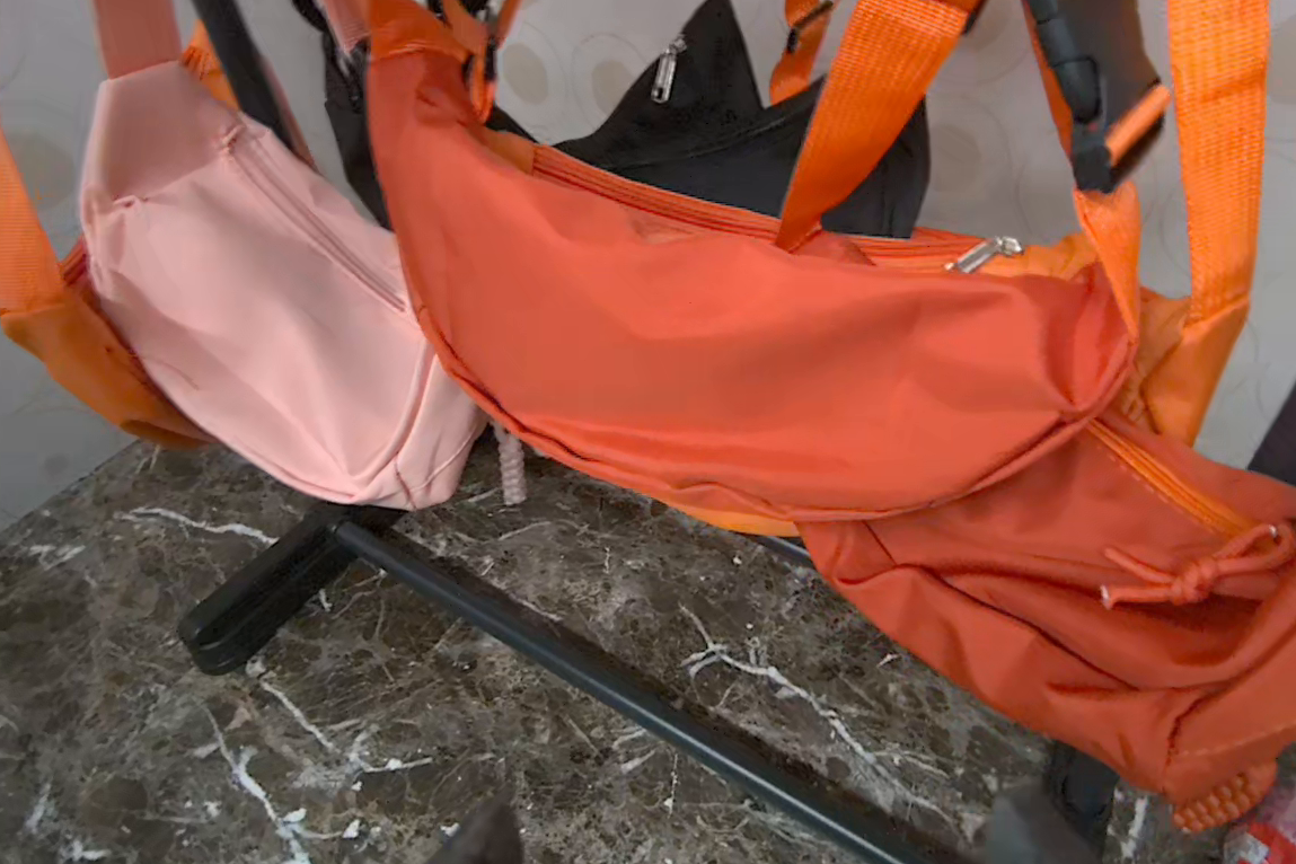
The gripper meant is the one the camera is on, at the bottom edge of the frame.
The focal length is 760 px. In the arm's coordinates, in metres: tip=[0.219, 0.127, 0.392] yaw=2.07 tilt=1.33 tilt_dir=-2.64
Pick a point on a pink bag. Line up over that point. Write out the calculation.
Pink bag: pixel (264, 318)
Where the gripper would land: below the image
Error right in the image ≈ -0.270 m
Error up in the image ≈ 0.298 m
Image right, in the arm's axes = (cos(yaw), sin(yaw)) = (cos(2.07), sin(2.07)) = (-0.479, 0.878)
Image up, in the arm's axes = (-sin(yaw), cos(yaw)) = (-0.878, -0.479)
Move = error right × image right + error up × image up = -0.270 × (-0.479, 0.878) + 0.298 × (-0.878, -0.479) = (-0.132, -0.380) m
Goal = tip + move = (0.219, 0.127) + (-0.132, -0.380) = (0.087, -0.253) m
Distance to move = √((-0.132)² + (-0.380)²) = 0.402 m
Lined up to begin with (within 0.02 m)? 0.402 ≥ 0.02, so no
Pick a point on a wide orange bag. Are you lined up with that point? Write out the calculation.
Wide orange bag: pixel (732, 341)
Where the gripper would land: below the image
Error right in the image ≈ -0.010 m
Error up in the image ≈ 0.178 m
Image right, in the arm's axes = (cos(yaw), sin(yaw)) = (cos(2.07), sin(2.07)) = (-0.479, 0.878)
Image up, in the arm's axes = (-sin(yaw), cos(yaw)) = (-0.878, -0.479)
Move = error right × image right + error up × image up = -0.010 × (-0.479, 0.878) + 0.178 × (-0.878, -0.479) = (-0.151, -0.094) m
Goal = tip + move = (0.219, 0.127) + (-0.151, -0.094) = (0.068, 0.033) m
Distance to move = √((-0.151)² + (-0.094)²) = 0.178 m
Lined up (within 0.02 m)? 0.178 ≥ 0.02, so no
